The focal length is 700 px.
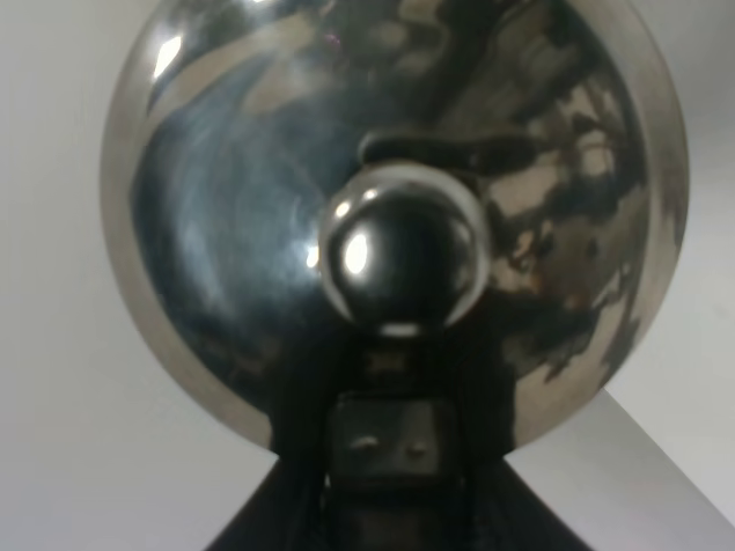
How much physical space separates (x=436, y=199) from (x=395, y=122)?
0.042ft

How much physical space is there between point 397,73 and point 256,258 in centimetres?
3.2

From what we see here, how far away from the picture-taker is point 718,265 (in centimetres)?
23.8

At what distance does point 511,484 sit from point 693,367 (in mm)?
223

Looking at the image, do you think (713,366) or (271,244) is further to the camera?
(713,366)

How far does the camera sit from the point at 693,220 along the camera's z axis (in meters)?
0.231

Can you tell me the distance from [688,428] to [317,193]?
289 mm

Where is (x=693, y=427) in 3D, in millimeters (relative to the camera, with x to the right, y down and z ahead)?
(149, 70, 322)

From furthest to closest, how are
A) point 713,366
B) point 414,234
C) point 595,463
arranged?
point 595,463 → point 713,366 → point 414,234

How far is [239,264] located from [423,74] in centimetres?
3.7

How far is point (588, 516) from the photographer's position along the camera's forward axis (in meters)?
0.340

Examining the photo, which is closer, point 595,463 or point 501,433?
point 501,433

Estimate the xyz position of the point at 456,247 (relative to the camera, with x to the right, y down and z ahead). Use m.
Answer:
(0.011, -0.004, 0.089)

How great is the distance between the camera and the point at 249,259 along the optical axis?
0.332 feet

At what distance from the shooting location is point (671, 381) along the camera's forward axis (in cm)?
30.7

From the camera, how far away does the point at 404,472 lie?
93 millimetres

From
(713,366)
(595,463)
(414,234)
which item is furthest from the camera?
(595,463)

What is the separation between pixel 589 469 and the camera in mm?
346

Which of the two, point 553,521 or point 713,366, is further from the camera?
point 713,366

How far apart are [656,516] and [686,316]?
14.1 cm

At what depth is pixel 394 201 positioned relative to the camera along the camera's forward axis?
0.089 m

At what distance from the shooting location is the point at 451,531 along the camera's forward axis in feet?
0.295

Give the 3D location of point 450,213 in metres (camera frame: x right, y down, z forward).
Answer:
(0.011, -0.008, 0.089)
